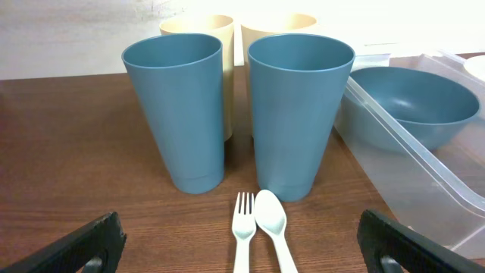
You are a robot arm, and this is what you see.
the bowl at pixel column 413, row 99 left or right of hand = right
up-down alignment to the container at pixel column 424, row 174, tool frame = 47 millimetres down
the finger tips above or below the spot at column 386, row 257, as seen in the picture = above
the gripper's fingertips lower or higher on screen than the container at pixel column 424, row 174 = lower
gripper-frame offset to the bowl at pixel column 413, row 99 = 279 millimetres to the right / 49 millimetres down / 316 millimetres forward
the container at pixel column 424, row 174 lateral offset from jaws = 154 millimetres to the right
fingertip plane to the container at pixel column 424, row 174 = 101 millimetres
